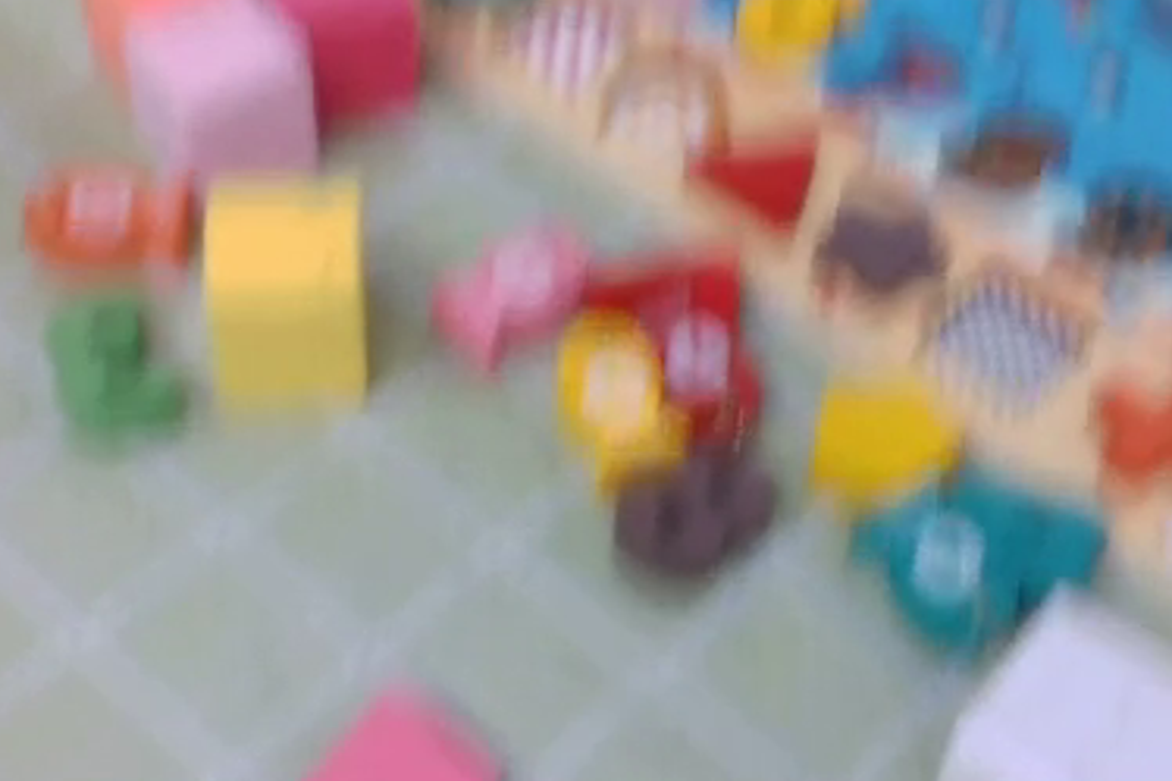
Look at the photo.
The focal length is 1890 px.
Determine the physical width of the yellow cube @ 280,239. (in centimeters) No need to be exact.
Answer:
approx. 3 centimeters
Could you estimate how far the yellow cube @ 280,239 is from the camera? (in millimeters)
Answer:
approx. 431 millimeters
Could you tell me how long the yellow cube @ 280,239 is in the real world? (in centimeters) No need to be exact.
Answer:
approx. 5 centimeters
